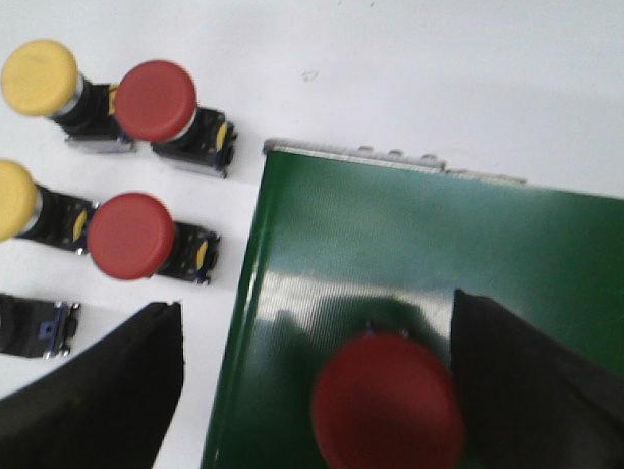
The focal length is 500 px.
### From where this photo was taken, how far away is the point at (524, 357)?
About 9.0 cm.

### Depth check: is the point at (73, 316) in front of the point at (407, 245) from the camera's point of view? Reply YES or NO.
NO.

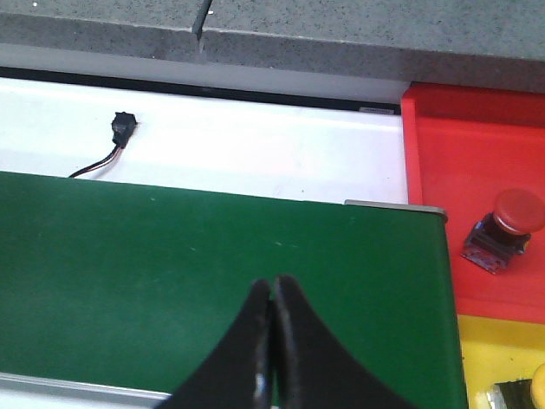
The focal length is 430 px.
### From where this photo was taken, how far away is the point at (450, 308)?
About 29.5 cm.

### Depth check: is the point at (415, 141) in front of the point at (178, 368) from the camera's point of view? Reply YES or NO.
NO.

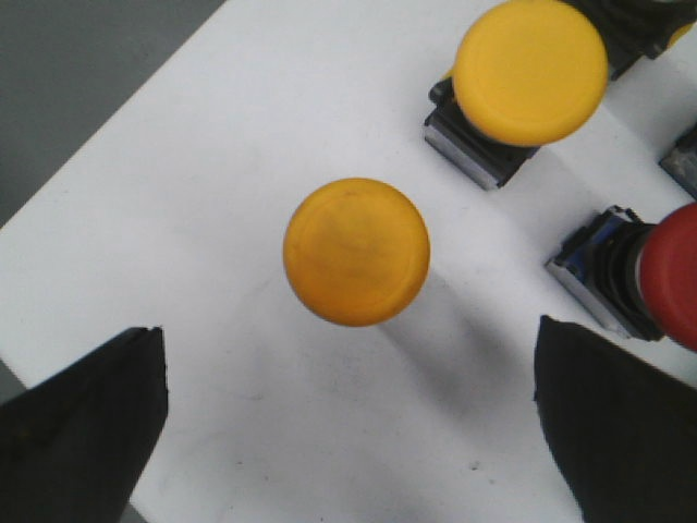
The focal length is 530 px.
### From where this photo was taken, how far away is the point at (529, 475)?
About 19.9 cm.

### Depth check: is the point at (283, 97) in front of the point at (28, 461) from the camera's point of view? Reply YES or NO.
NO.

